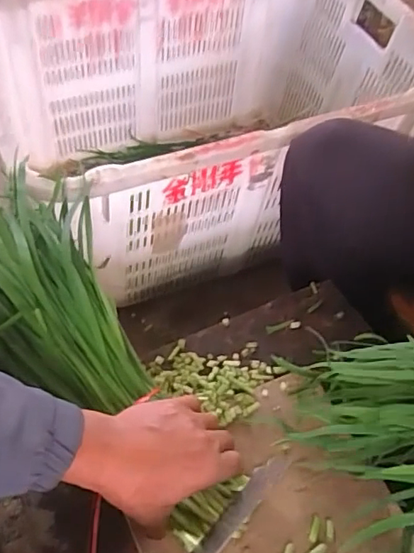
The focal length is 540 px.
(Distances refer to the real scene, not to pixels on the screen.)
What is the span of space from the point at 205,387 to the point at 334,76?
2.528ft

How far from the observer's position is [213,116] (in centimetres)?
126.1

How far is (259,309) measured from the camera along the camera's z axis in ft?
2.186

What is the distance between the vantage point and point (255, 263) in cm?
100.8

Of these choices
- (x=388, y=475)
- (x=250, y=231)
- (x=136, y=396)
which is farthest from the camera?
(x=250, y=231)

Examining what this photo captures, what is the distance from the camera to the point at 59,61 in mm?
966

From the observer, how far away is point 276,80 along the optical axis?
1.248 m

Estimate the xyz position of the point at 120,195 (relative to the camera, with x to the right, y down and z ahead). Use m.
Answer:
(-0.107, -0.096, 0.659)

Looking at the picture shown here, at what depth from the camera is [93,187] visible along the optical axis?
61.8cm

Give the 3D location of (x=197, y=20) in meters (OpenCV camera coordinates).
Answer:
(-0.023, -0.472, 1.053)

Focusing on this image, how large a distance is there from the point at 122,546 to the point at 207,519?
9.3 cm

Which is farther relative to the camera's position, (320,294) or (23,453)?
(320,294)

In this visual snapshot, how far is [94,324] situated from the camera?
501mm

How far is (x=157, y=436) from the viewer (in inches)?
16.80

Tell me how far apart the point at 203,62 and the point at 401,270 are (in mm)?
639

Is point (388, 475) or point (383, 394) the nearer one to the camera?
point (388, 475)

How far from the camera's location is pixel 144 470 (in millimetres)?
407

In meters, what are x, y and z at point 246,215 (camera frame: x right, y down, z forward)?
(0.058, -0.091, 0.857)

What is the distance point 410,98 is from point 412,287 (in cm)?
25.4

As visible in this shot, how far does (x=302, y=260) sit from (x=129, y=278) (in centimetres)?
26.7

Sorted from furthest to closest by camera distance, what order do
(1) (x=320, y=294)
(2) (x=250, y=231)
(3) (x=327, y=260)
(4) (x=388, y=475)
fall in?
(2) (x=250, y=231) → (3) (x=327, y=260) → (1) (x=320, y=294) → (4) (x=388, y=475)

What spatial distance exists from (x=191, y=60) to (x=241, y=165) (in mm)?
481

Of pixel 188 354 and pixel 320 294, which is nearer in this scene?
pixel 188 354
